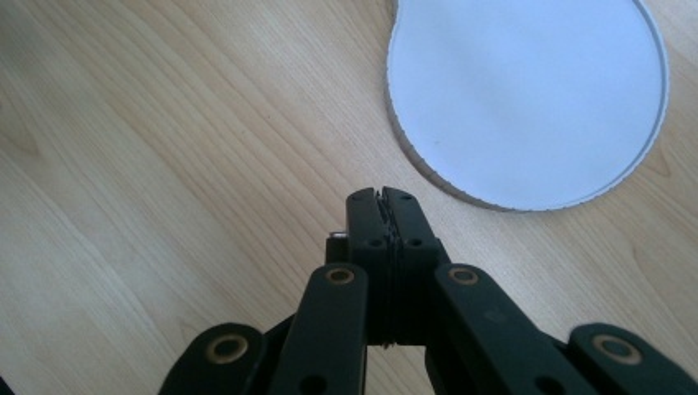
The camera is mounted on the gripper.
the spot at (471, 163) depth (centimeters):
20.8
the spot at (134, 153) camera range (centimeters):
22.4
estimated depth of the spot at (372, 239) (centimeters):
8.3
